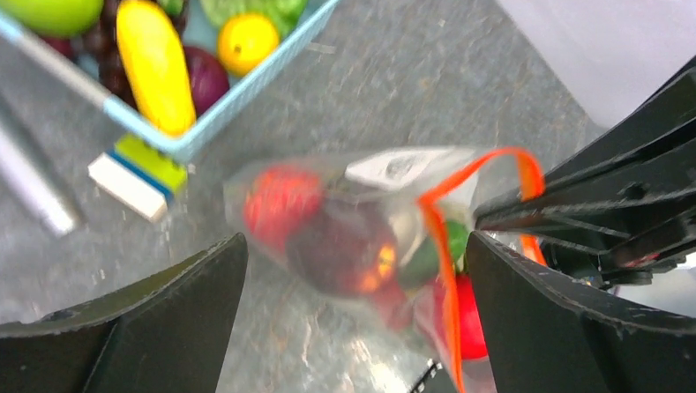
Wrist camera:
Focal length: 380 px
(1) Estimate, in the real 3D scene, the distance from point [392, 40] to point [333, 386].
1. 45.2 cm
2. 78.4 cm
3. 136.0 cm
4. 26.1 cm
Solution: 1
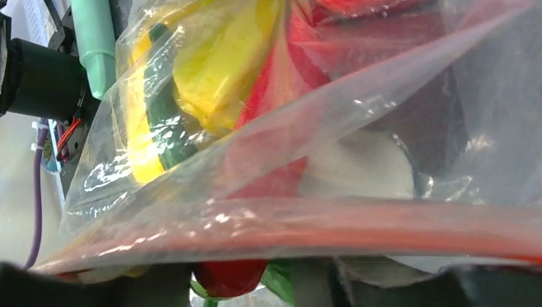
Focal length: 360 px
(2) Estimate, in the real 3D scene, the distance from point [199, 92] to point [511, 179].
1. 12.6 cm
2. 7.1 cm
Solution: 1
